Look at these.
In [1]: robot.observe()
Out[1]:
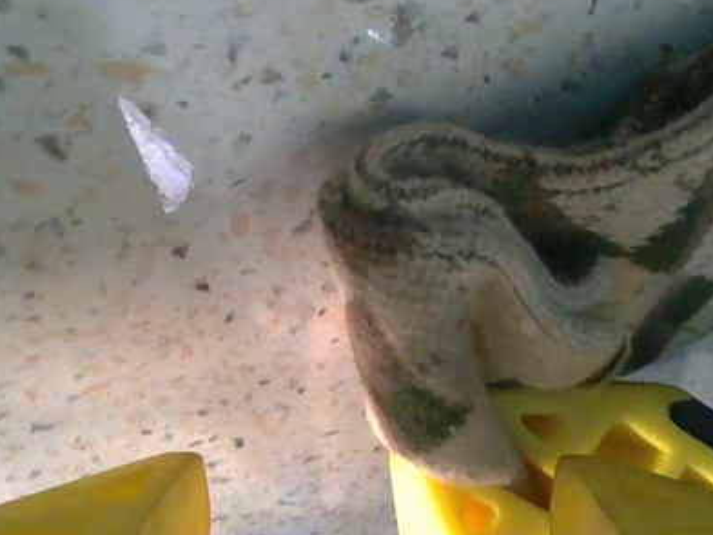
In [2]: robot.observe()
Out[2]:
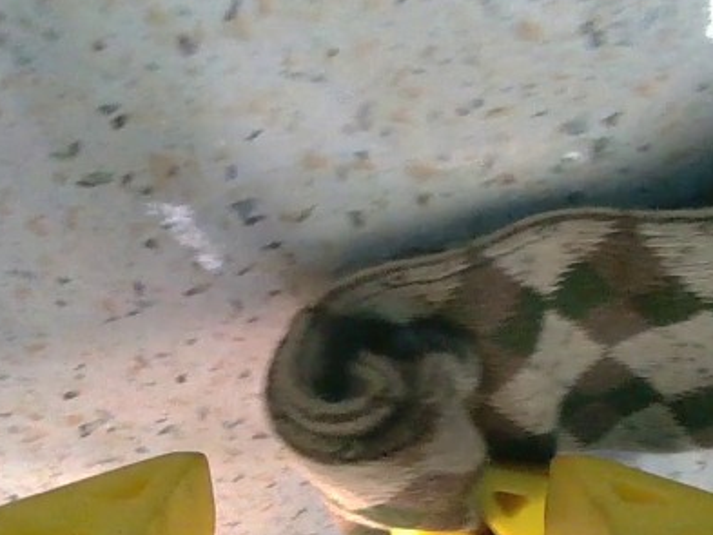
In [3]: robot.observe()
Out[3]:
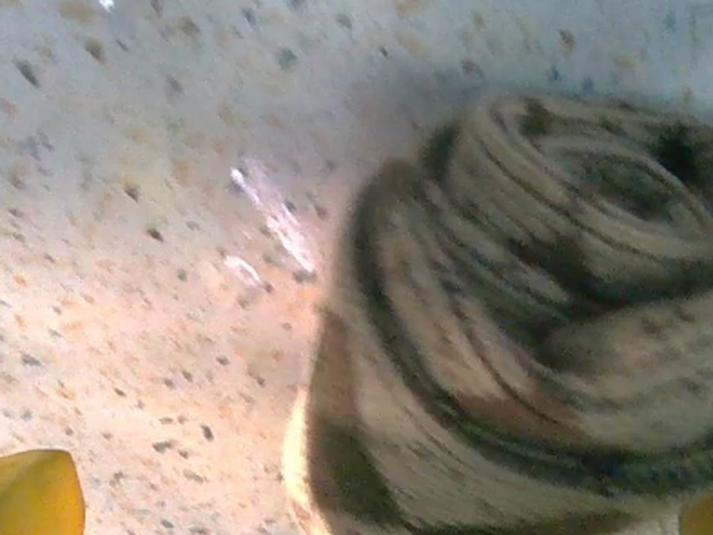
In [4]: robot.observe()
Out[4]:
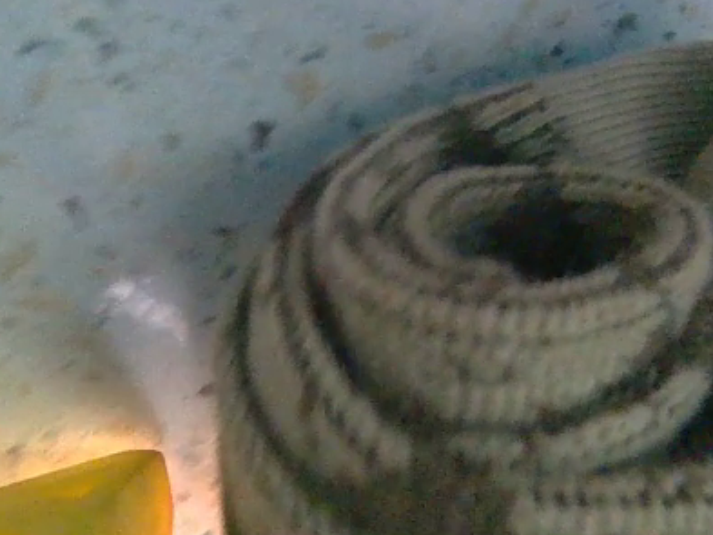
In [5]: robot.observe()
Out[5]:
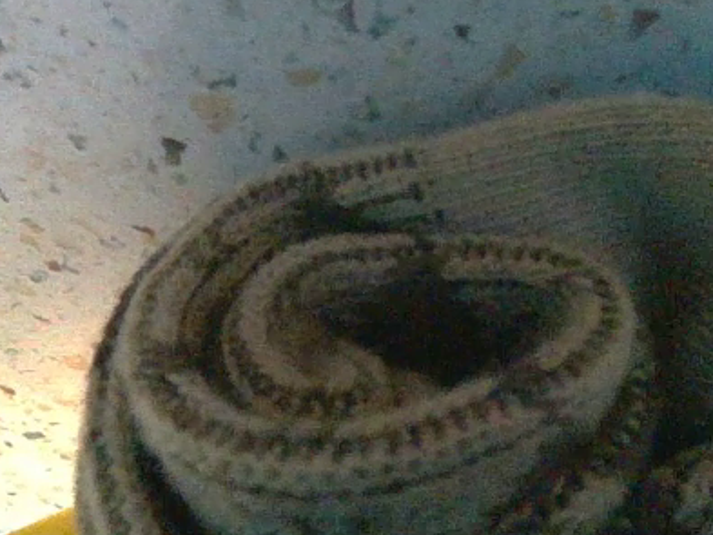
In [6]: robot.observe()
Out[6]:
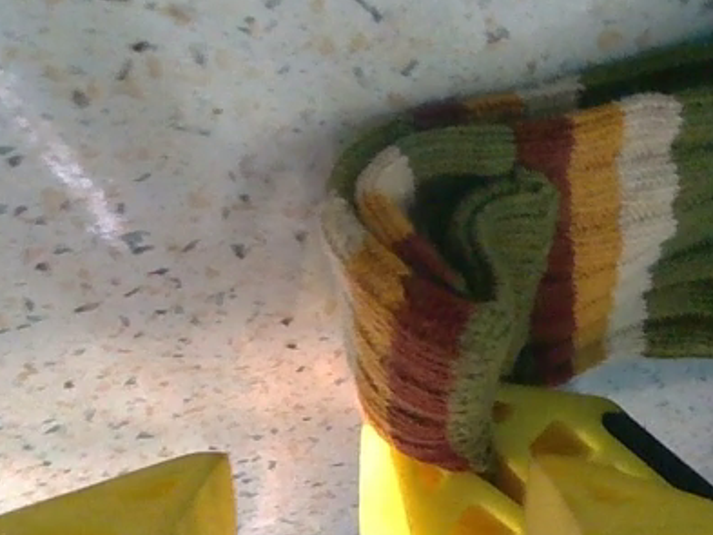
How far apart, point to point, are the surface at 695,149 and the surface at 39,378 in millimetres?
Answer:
Roughly 127 mm.
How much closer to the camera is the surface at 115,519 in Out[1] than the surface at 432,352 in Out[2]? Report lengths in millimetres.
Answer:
38 mm.
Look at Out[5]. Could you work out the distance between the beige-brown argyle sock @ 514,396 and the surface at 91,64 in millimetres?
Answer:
Roughly 45 mm.
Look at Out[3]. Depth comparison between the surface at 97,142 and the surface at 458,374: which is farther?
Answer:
The surface at 97,142.
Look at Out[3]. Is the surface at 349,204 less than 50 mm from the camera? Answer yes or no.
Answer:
No.
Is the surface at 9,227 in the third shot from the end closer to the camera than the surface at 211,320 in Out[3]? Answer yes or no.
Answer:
Yes.
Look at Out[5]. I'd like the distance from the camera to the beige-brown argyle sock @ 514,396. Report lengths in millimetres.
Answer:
Roughly 54 mm.
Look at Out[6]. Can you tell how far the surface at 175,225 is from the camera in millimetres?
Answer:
Roughly 116 mm.
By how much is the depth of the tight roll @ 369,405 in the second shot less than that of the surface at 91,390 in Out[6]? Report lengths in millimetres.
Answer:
41 mm.
